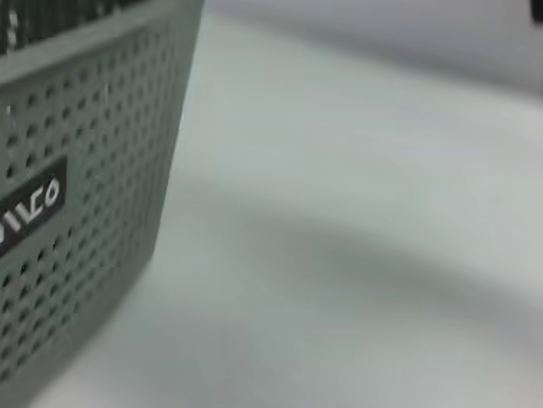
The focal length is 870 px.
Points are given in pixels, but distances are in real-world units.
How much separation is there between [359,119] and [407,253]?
0.20 meters

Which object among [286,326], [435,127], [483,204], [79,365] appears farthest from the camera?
[435,127]

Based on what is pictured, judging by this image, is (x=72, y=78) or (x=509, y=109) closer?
(x=72, y=78)

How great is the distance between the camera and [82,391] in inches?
14.02

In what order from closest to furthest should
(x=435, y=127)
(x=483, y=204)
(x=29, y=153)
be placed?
(x=29, y=153) → (x=483, y=204) → (x=435, y=127)

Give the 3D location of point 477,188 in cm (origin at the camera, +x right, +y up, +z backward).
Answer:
(14.1, 1.0, -61.7)

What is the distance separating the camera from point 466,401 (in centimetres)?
40.2

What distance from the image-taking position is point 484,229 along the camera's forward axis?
564mm

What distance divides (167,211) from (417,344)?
16.1 cm

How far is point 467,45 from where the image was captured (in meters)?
0.87

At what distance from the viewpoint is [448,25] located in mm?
868

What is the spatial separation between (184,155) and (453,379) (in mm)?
242

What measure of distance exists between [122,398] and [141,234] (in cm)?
8.1

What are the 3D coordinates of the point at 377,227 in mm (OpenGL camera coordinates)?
(64, -15, -537)

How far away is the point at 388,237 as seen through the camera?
0.53 m

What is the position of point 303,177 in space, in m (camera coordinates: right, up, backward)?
(0.021, 0.017, -0.579)

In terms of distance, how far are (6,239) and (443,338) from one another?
0.811 feet

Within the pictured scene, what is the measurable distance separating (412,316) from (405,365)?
0.04m

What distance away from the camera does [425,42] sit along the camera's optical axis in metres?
0.88

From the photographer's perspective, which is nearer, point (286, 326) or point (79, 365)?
point (79, 365)

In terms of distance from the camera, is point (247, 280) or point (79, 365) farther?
point (247, 280)

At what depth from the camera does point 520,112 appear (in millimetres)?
787

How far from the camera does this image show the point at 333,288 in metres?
0.47
